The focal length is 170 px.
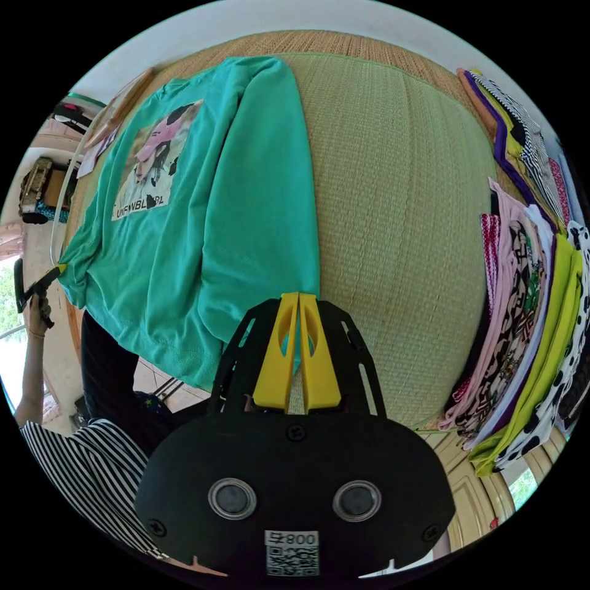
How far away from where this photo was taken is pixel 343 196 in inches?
7.90

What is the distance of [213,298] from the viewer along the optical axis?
22.1cm

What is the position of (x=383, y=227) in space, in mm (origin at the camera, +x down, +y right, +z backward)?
(-96, 115, -200)

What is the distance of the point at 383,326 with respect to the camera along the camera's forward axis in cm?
21.8

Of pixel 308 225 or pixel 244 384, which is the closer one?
pixel 244 384

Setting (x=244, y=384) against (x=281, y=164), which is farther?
(x=281, y=164)

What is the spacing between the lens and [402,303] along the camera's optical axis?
0.211 m

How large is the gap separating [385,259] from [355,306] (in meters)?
0.075

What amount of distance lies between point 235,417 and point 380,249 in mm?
230

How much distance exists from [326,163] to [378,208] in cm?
9.7

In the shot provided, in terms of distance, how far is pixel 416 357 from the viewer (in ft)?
0.716

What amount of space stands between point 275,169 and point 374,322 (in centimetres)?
25.1

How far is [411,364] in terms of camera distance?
221 mm

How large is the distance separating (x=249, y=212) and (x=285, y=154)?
101 mm

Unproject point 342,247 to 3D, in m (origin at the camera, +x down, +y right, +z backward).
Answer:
(-0.068, 0.060, -0.212)

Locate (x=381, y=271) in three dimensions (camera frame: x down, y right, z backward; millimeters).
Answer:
(-38, 113, -209)

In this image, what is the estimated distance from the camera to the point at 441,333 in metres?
0.207

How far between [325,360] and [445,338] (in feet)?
0.854

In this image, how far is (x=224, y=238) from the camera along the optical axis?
0.677ft

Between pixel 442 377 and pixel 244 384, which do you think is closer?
pixel 244 384

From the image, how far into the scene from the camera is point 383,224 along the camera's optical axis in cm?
19.9
